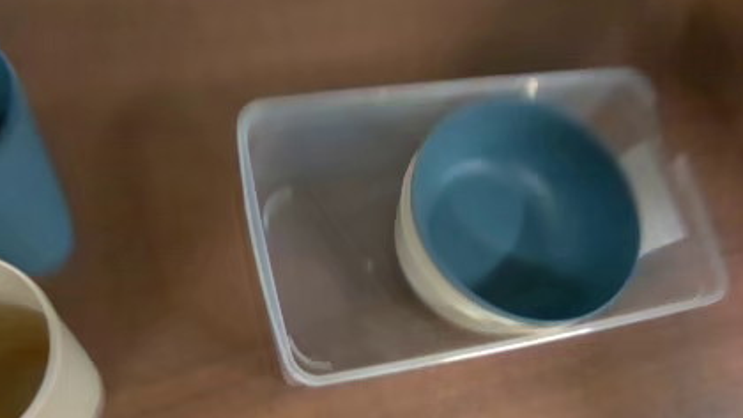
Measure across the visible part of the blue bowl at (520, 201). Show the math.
Real span ≈ 16.8 cm
Opposite edges: (429, 134), (620, 290)
Span in pixels = √((620 − 429)² + (290 − 134)²) = 247 px
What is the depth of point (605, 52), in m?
0.573
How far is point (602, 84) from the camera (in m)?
0.430
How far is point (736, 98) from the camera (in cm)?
58.2
